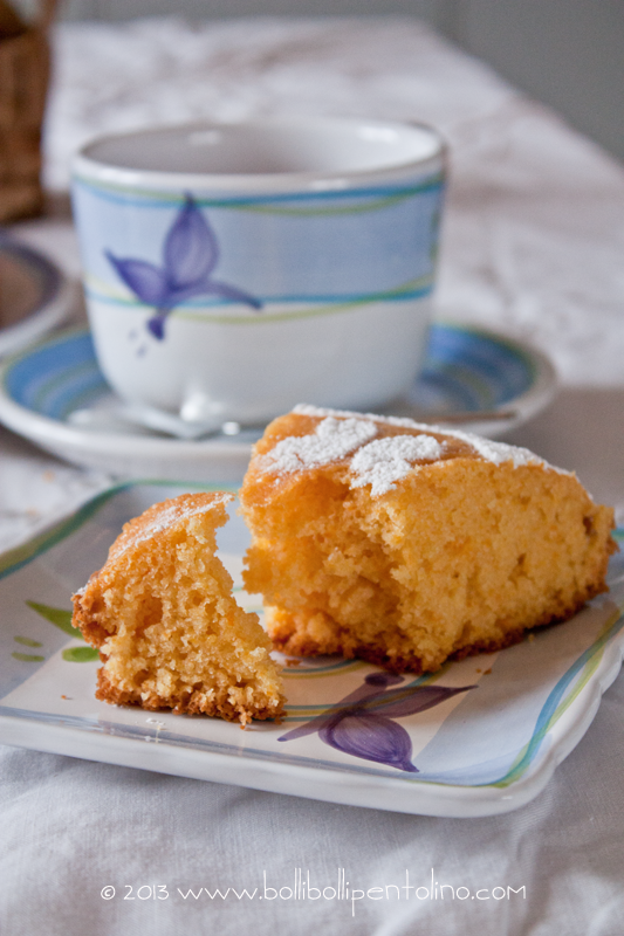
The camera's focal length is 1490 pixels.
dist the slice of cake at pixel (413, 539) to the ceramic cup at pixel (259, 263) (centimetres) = 11.1
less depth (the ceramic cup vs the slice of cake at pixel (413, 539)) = slice of cake
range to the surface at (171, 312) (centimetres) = 39.5
